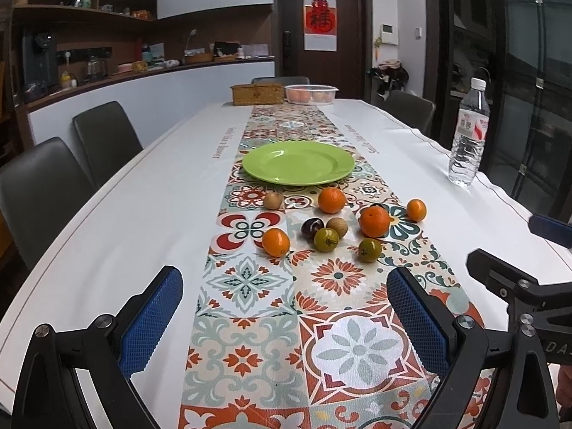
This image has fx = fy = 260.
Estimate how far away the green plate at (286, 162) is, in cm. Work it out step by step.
Physical span ≈ 21.6 cm
Opposite edges: (242, 163), (354, 163)
Apparent span = 354 - 242 = 112 px
Distance from the camera = focal length × physical span / apparent span = 260 × 21.6 / 112 = 50.1 cm
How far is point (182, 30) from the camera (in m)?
1.906
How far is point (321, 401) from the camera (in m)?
0.145
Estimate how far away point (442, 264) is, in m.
0.262
